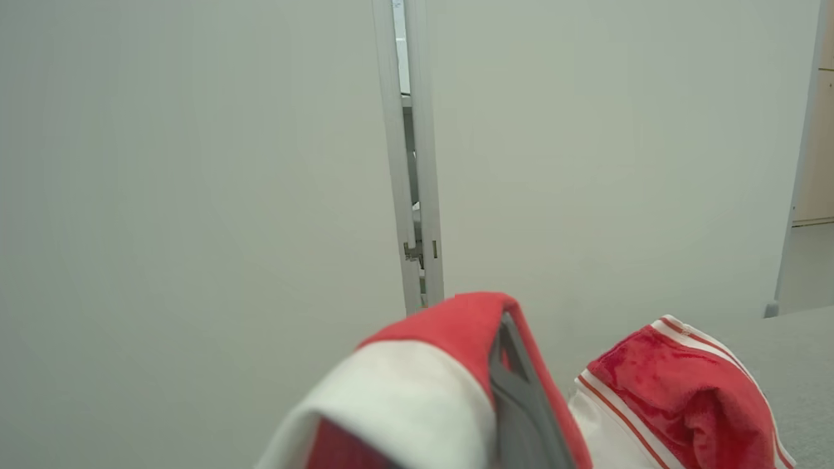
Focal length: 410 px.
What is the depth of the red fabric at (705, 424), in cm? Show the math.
True size ~ 7.4 cm
Edges: (674, 455), (751, 380)
Apparent size = sqrt((751 - 674)**2 + (455 - 380)**2) = 107 px
Distance from the camera = focal length * true size / apparent size = 410 * 7.4 / 107 = 28.4 cm
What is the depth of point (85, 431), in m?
0.672
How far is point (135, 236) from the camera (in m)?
0.628
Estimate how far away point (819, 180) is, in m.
2.715
